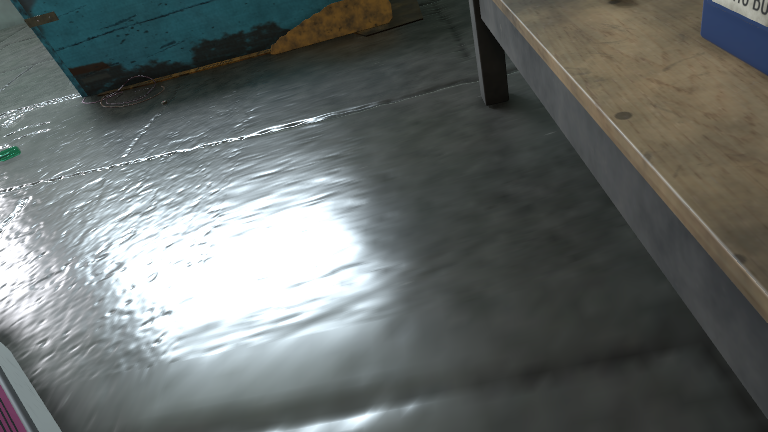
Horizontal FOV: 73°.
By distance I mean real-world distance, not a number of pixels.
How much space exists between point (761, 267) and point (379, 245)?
50.4 cm

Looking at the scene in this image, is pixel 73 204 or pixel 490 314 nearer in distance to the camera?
pixel 490 314

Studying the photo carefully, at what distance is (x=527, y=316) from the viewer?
566 millimetres

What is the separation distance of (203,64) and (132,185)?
63.6 centimetres

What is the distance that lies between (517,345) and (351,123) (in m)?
0.620

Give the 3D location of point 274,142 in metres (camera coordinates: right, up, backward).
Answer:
(-0.221, 0.148, -1.045)

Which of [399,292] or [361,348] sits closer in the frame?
[361,348]

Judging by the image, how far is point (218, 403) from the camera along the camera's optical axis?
57.1 centimetres

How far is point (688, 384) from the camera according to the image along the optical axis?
18.37 inches

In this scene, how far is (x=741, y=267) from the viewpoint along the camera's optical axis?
10.04 inches

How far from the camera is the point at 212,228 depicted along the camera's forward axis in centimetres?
85.0

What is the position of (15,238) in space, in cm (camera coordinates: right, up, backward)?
(-69.8, -4.3, -98.3)

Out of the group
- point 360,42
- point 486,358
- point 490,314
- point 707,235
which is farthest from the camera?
point 360,42

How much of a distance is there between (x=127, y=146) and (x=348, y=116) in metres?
0.548

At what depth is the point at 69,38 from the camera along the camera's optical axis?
58.16 inches

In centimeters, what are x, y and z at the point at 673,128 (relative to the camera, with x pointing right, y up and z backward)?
(19.8, 6.0, -35.5)

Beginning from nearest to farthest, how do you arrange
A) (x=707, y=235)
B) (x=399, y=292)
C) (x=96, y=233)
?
(x=707, y=235), (x=399, y=292), (x=96, y=233)

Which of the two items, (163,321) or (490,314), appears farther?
(163,321)

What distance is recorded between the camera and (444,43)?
1.252m

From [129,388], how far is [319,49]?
1.059m

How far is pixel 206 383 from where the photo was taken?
23.52 inches

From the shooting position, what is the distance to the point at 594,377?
0.494m

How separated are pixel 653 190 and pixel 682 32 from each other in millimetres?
202
